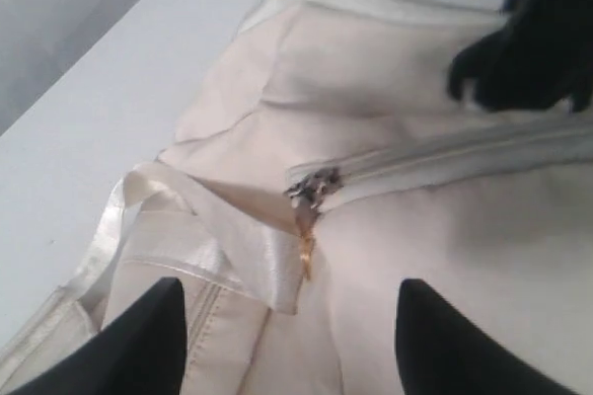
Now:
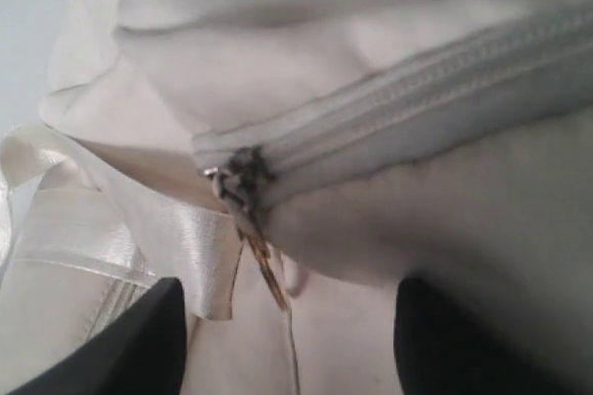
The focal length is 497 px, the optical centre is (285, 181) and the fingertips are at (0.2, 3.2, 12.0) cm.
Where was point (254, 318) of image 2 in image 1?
[313, 313]
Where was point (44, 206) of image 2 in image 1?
[148, 222]
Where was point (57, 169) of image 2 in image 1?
[156, 196]
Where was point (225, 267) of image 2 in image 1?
[294, 275]
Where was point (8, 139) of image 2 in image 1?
[132, 172]
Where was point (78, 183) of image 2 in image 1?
[175, 208]
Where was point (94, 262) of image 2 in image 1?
[190, 267]
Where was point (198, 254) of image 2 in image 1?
[275, 264]
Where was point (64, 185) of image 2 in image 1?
[163, 208]
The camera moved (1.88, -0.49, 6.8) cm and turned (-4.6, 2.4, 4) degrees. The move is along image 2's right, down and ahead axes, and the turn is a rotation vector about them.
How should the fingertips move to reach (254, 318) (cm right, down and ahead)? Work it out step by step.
Same point in image 1: (313, 313)
Lens distortion: small
With the camera's turn undone = (313, 313) rotated by (4.6, -2.4, -4) degrees = (299, 269)
Parallax in y = 269 - 318 = -49 px
Pixels from centre = 269 - 181 = 88 px
Depth = (focal length * move down - pixels from centre * move ahead) / parallax = (497 * (-0.49) - 88 * 6.8) / (-49) = (-243.53 - 598.4) / (-49) = -841.93 / (-49) = 17.2 cm
Right of the camera = (x - centre x) * depth / focal length = (254 - 285) * 17.2 / 497 = -1.1 cm
Down from the camera = (y - centre y) * depth / focal length = (318 - 181) * 17.2 / 497 = 4.7 cm
Offset = (right, down, depth) - fingertips = (-1.1, 4.7, 17.2) - (0.2, 3.2, 12.0) = (-1.3, 1.5, 5.2) cm
If I closed now, would that point be between the fingertips? no
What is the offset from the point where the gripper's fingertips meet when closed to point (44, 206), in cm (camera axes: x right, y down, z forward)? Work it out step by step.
Same point in image 1: (148, 222)
Lens distortion: small
With the camera's turn undone = (148, 222) rotated by (4.6, -2.4, -4) degrees = (128, 193)
Parallax in x = 128 - 44 = 84 px
Pixels from centre = 128 - 285 = -157 px
Depth = (focal length * move right - pixels from centre * move ahead) / parallax = (497 * 1.88 - (-157) * 6.8) / 84 = (934.36 - (-1067.6)) / 84 = 2001.96 / 84 = 23.8 cm
Right of the camera = (x - centre x) * depth / focal length = (44 - 285) * 23.8 / 497 = -11.5 cm
Down from the camera = (y - centre y) * depth / focal length = (206 - 181) * 23.8 / 497 = 1.2 cm
Offset = (right, down, depth) - fingertips = (-11.5, 1.2, 23.8) - (0.2, 3.2, 12.0) = (-11.7, -2.0, 11.8) cm
If I closed now, would that point be between the fingertips? no
